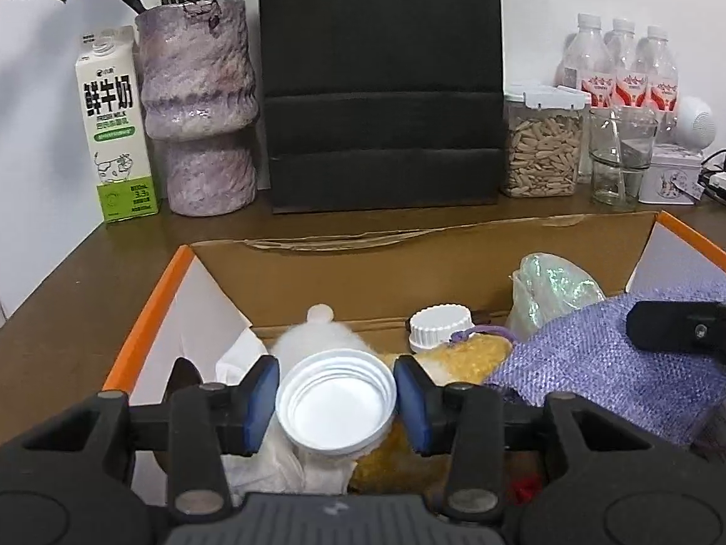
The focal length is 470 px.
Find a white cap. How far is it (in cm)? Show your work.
Location: (433, 324)
Edges: (410, 334), (470, 314)
Size in the image = sqrt((470 - 410)^2 + (334 - 314)^2) = 63 px
Real size: about 3.8 cm
Depth = focal length * real size / size in the image = 470 * 3.8 / 63 = 28.3 cm
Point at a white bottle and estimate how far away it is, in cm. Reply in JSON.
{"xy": [631, 70], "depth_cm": 51.0}
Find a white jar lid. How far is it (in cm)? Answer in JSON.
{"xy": [336, 400], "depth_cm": 14.6}
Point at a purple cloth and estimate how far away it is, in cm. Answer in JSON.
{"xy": [583, 352], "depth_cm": 16.2}
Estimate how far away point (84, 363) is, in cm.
28.6
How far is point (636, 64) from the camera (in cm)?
51.1
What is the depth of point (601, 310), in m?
0.174
